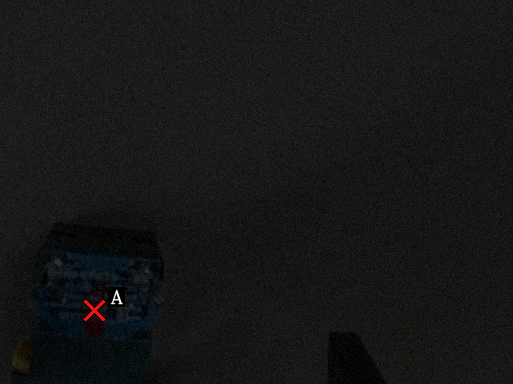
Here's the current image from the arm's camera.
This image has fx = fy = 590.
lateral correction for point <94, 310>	left
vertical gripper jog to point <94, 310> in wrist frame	11 mm up
